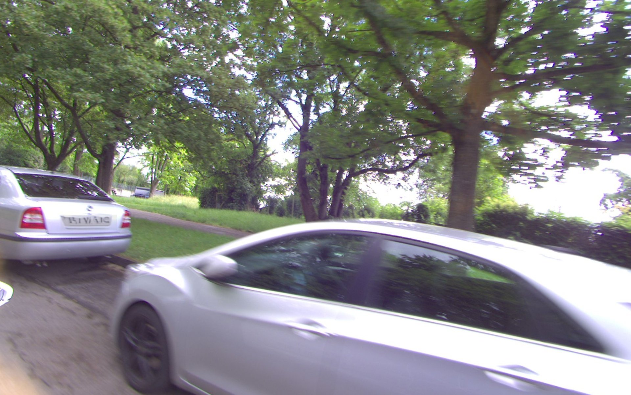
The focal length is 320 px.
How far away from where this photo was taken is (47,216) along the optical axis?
4240 mm

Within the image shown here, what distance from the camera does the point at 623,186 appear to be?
19212mm

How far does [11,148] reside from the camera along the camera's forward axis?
3626cm

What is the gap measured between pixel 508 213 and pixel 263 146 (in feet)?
62.4

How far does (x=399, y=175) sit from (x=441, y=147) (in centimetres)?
323

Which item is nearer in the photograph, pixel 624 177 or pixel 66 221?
pixel 66 221

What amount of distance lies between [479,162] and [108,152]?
11734mm

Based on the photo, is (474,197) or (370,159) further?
(370,159)

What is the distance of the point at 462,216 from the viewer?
5.35 m

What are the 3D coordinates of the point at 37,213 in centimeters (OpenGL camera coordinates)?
(-358, -9, -415)

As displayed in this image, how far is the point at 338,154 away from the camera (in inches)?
295

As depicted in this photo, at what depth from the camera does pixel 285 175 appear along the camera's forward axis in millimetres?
35036

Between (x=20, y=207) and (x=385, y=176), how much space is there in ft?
41.6

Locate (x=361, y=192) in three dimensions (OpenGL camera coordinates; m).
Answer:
(3.32, 1.01, -24.23)

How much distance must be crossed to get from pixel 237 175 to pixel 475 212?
23.0 m

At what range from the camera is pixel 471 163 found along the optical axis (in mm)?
5378

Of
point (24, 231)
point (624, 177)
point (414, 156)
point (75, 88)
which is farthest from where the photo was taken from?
point (624, 177)

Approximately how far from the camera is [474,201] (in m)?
5.39

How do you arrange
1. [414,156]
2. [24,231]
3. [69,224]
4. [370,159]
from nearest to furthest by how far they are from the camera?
[24,231] → [69,224] → [370,159] → [414,156]

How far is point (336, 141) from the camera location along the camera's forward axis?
8311 millimetres

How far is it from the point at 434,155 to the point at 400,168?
198cm

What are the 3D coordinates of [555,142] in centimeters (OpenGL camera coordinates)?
(367, 94, -498)

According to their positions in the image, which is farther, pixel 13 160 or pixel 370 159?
pixel 13 160
